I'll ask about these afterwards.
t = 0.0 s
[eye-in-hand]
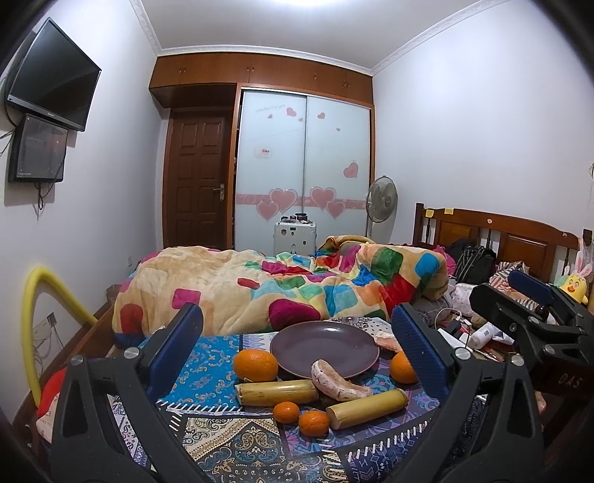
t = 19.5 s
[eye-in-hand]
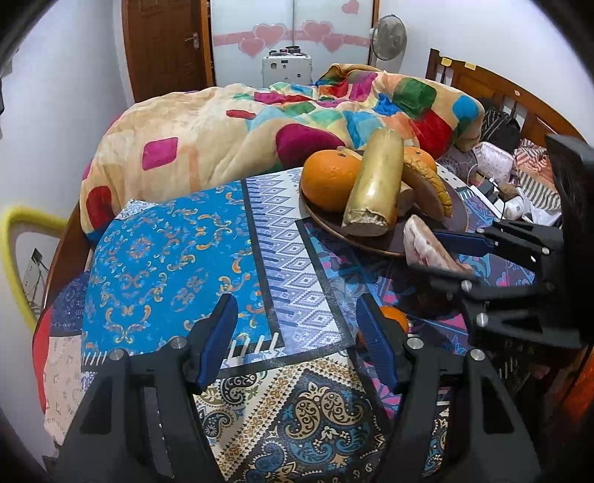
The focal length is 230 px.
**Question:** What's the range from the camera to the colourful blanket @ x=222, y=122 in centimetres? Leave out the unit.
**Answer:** 46

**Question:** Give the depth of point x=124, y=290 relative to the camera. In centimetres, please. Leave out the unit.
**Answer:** 17

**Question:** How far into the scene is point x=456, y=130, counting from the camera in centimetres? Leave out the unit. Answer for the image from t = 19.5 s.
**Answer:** 49

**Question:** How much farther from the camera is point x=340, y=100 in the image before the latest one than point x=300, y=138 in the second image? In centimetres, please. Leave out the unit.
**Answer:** 176

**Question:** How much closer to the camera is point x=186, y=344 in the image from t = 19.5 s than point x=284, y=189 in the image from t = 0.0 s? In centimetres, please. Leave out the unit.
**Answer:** 216

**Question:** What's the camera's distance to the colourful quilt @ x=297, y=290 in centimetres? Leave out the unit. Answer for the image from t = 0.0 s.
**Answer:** 79

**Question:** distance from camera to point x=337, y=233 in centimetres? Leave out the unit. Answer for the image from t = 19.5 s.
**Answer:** 19

